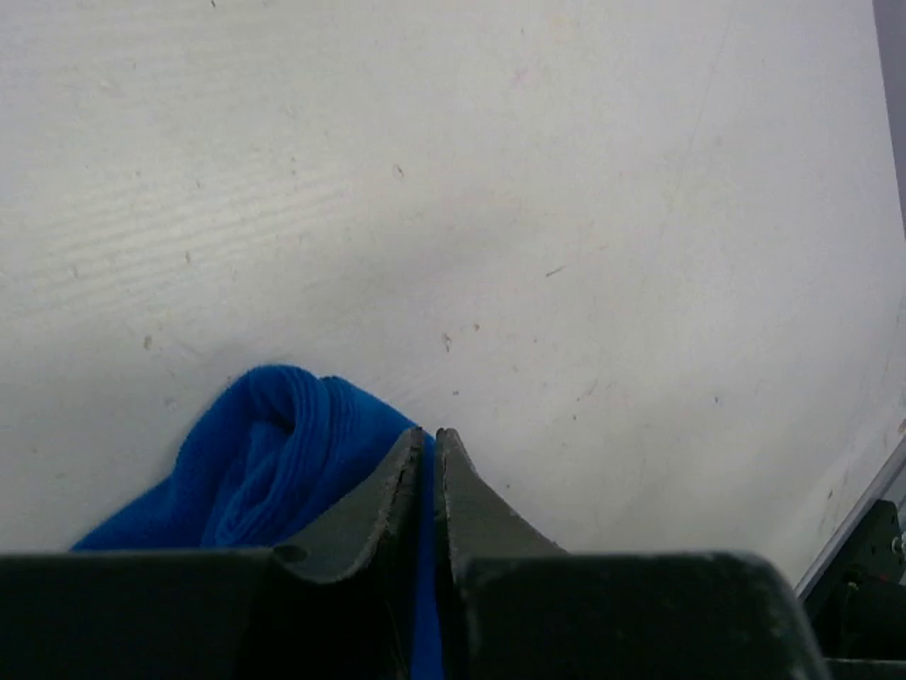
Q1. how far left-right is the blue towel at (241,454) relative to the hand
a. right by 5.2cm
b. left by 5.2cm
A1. b

